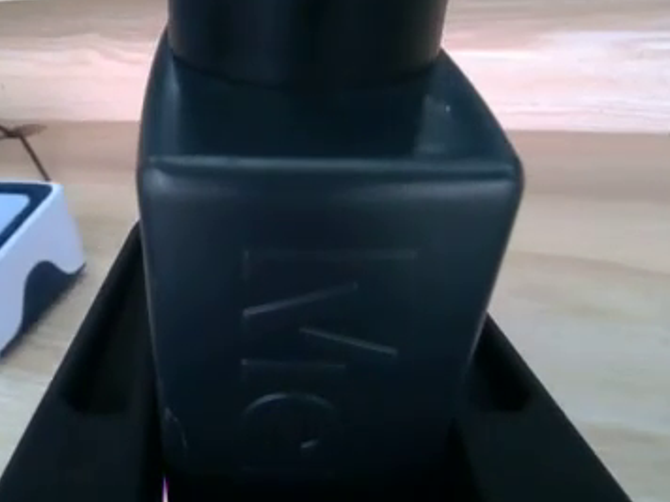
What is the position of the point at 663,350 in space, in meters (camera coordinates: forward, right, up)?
(0.339, 0.158, -0.049)

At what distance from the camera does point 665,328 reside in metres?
0.353

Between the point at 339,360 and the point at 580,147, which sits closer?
the point at 339,360

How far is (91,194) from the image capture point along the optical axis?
52.3 cm

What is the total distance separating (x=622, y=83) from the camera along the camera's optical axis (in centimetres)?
52.9

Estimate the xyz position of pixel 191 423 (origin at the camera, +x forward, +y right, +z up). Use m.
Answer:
(0.074, -0.017, -0.021)

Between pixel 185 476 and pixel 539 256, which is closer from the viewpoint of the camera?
pixel 185 476

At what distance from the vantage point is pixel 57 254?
1.248ft

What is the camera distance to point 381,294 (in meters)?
0.066

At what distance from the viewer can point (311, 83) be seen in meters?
0.068

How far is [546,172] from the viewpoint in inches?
20.05

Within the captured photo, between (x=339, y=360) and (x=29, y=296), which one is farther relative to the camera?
(x=29, y=296)

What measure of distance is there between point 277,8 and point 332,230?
0.076 ft

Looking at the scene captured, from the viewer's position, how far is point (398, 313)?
68 millimetres

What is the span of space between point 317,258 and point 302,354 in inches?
0.50

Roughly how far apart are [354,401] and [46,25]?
2.264ft

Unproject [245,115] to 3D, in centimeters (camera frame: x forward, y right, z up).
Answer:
(6.3, -0.9, 1.4)

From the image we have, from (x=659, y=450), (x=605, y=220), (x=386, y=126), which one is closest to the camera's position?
(x=386, y=126)

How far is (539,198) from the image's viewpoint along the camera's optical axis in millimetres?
475

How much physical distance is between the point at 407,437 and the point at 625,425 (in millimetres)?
253

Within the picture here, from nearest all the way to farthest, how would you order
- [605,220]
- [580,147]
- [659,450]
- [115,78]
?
[659,450], [605,220], [580,147], [115,78]
